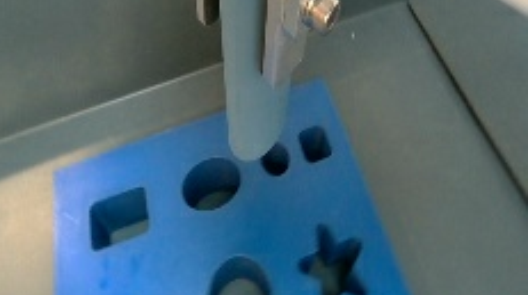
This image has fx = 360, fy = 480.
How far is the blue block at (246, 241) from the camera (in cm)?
25.5
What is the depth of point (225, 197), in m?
0.307
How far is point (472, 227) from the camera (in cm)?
29.5
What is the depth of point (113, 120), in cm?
35.5
